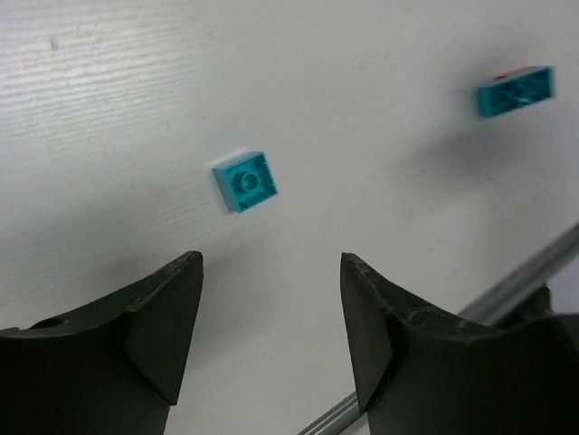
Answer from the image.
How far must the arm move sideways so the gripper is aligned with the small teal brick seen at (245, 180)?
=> Left by 2 centimeters.
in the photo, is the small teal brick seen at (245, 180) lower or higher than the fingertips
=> Higher.
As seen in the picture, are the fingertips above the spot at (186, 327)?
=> Yes.
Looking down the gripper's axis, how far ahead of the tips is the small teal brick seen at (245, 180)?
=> Around 10 centimeters.
